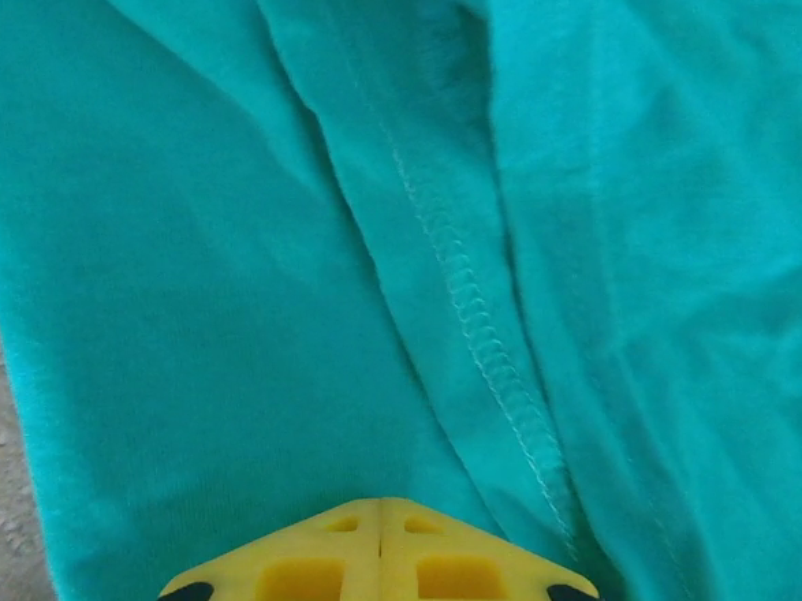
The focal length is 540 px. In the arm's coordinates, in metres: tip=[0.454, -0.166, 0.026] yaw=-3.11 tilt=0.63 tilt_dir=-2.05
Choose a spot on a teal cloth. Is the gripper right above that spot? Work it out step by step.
Teal cloth: at (202, 273)
Where the gripper would land: (374, 526)
Gap right in the image: about -0.031 m
Gap up in the image: about 0.044 m
Image right, in the arm's axes = (cos(yaw), sin(yaw)) = (cos(-3.11), sin(-3.11)) = (-1.000, -0.032)
Image up, in the arm's axes = (-sin(yaw), cos(yaw)) = (0.032, -1.000)
Move = gap right * image right + gap up * image up = -0.031 * (-1.000, -0.032) + 0.044 * (0.032, -1.000) = (0.032, -0.043) m
New position = tip + move = (0.454, -0.166) + (0.032, -0.043) = (0.486, -0.209) m
Length of the move = sqrt(0.032^2 + (-0.043)^2) = 0.054 m
Lined up (within 0.02 m)? 0.054 >= 0.02, so no
